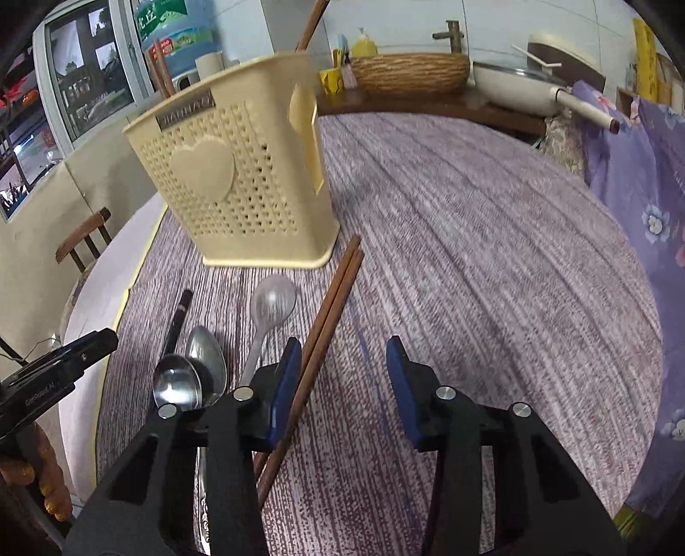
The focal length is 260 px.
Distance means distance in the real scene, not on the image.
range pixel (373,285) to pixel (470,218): 11.6 centimeters
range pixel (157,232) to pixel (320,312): 30.2 centimeters
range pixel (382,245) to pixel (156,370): 19.5 centimeters
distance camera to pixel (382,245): 21.1 centimeters
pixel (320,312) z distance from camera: 17.3 centimeters
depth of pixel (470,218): 21.7 centimeters
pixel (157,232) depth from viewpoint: 31.0 centimeters
